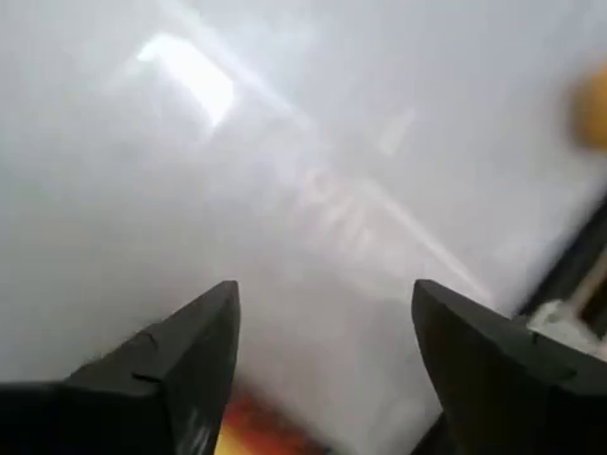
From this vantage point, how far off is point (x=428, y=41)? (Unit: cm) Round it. Around 29 centimetres.
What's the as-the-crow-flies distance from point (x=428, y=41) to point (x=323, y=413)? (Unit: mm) About 278 millimetres.
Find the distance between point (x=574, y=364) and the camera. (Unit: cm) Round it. It's about 6 centimetres away.
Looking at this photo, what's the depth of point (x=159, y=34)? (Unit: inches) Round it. Its depth is about 10 inches.
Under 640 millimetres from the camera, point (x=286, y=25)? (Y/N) Y
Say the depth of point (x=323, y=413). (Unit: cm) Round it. The camera is 30 centimetres from point (x=323, y=413).
